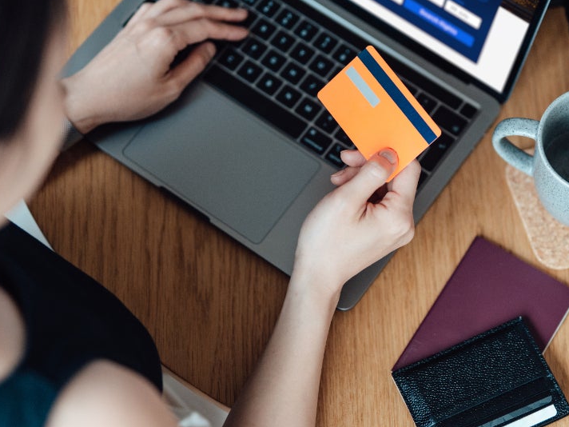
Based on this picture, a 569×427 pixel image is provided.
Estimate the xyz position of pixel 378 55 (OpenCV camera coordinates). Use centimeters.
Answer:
(9, -15, 67)

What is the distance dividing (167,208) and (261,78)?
170 millimetres

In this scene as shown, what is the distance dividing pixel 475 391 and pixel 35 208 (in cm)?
48

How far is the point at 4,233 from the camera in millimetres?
738

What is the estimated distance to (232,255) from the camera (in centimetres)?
75

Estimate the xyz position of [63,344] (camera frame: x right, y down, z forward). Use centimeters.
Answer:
(-18, 10, 62)

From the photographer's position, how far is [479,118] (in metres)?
0.74

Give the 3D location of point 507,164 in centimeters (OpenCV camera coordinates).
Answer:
(23, -5, 74)

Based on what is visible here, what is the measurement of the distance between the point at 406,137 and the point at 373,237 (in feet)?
0.31

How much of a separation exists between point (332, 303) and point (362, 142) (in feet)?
0.50

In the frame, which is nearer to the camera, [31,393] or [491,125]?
[31,393]

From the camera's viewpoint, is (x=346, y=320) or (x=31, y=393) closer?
(x=31, y=393)

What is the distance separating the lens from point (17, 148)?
0.49 m

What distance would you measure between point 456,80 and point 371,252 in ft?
0.71

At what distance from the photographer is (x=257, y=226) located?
2.44 feet

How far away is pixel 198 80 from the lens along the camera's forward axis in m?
0.81

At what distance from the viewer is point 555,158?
2.24 feet

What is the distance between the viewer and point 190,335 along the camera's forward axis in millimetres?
733

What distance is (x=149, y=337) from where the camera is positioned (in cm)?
70

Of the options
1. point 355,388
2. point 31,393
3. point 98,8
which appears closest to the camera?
point 31,393

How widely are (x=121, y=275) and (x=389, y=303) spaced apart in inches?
10.6

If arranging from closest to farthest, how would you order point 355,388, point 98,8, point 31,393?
point 31,393 < point 355,388 < point 98,8

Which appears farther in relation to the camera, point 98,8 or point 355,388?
point 98,8
